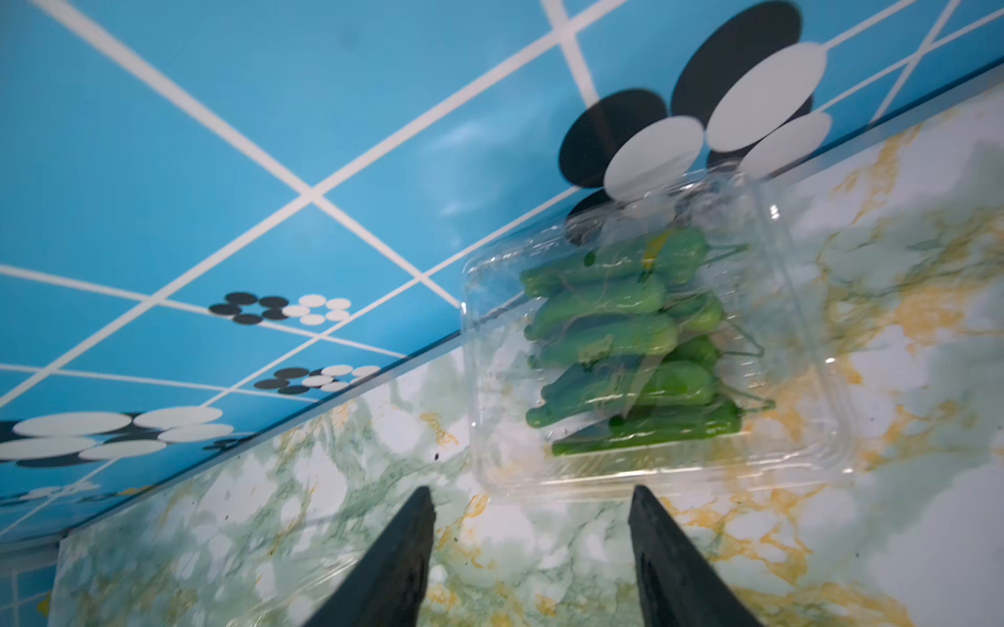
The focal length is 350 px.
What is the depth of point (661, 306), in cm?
18.8
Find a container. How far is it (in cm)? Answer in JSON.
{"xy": [793, 442], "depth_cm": 18.1}
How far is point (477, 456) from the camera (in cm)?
25.0
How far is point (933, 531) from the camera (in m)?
0.155
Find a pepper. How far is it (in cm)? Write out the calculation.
Pixel: (667, 253)
Opposite edges: (526, 270), (707, 253)
Apparent size = sqrt((707 - 526)^2 + (270 - 253)^2) = 182 px
Physical size ≈ 9.9 cm
Distance from the camera = focal length * physical size / apparent size = 350 * 9.9 / 182 = 19.0 cm
